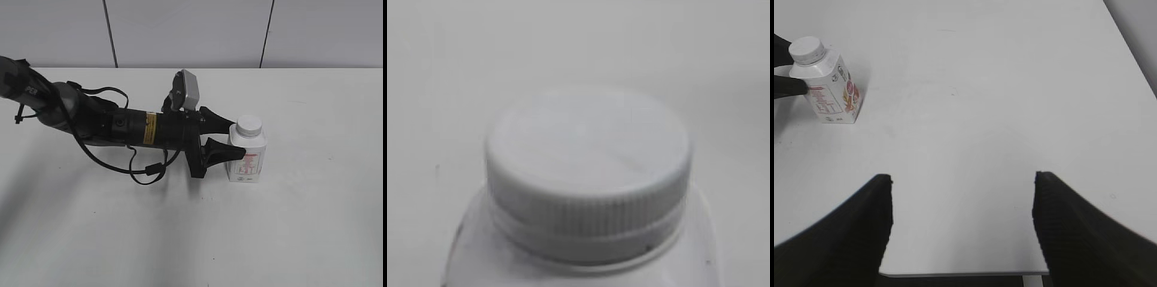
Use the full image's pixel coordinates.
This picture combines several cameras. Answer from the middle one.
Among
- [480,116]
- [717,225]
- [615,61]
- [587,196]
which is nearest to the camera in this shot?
[587,196]

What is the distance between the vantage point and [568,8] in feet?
1.796

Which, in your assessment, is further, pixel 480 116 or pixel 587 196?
pixel 480 116

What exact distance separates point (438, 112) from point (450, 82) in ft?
0.147

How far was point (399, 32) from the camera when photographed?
489 mm

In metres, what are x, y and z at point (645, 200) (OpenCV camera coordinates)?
(0.011, 0.009, 0.091)

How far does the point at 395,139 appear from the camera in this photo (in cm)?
33.9

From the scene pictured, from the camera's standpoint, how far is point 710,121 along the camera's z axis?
14.28 inches

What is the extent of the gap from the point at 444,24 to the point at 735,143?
28.9 cm

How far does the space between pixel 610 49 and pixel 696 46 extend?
0.229ft

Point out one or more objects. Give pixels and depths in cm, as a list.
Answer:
- cap [588,170]: 9.3 cm

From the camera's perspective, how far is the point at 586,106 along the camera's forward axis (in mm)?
110

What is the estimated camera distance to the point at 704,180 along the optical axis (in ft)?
1.005

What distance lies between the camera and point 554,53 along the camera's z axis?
0.453 meters

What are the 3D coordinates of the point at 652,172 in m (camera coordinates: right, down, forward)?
(0.012, 0.005, 0.093)

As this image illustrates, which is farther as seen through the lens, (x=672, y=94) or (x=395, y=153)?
(x=672, y=94)

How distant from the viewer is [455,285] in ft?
0.344

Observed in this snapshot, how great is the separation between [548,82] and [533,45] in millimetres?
72
